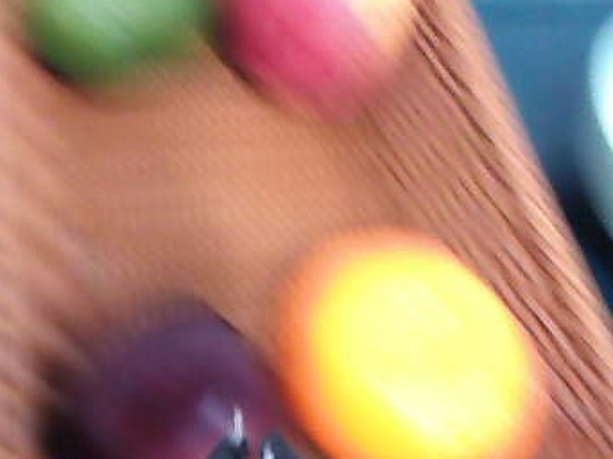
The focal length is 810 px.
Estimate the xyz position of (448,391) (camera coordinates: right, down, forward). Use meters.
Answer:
(0.041, 0.047, 0.236)

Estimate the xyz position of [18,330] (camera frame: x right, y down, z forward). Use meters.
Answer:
(-0.084, 0.030, 0.233)

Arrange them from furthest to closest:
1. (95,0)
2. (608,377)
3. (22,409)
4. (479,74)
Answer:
(479,74) → (95,0) → (608,377) → (22,409)

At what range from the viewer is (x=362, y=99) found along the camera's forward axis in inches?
14.39

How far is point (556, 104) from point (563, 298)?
0.545 feet

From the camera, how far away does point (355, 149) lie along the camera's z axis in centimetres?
35.6

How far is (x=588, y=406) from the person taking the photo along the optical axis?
0.259 meters

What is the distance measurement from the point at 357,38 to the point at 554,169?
126mm

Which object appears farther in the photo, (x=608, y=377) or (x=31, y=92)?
(x=31, y=92)

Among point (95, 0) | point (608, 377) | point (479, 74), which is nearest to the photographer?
point (608, 377)

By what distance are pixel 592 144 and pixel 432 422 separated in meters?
0.167

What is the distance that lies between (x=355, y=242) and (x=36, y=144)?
0.426 feet

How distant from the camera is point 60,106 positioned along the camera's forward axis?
0.329 m

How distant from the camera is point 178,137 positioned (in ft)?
1.108

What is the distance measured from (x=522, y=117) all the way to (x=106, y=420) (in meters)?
0.266

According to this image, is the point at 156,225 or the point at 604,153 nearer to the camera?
the point at 156,225

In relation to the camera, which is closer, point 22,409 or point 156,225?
point 22,409

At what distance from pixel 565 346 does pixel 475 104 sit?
98 mm

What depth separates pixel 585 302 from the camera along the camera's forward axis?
27.1 cm

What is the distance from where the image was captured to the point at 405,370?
237mm

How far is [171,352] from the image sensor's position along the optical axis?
0.729 feet

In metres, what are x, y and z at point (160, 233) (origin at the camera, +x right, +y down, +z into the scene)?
(-0.056, 0.002, 0.311)

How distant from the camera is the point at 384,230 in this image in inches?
13.29
